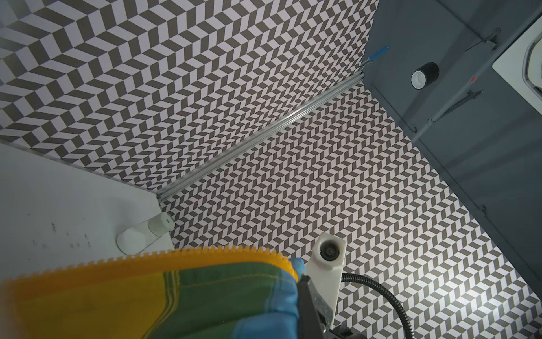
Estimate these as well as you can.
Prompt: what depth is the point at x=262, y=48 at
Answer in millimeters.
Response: approx. 504 millimeters

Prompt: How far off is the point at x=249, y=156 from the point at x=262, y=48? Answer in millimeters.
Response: approx. 357 millimeters

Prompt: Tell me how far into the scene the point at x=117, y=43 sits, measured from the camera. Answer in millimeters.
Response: approx. 349 millimeters

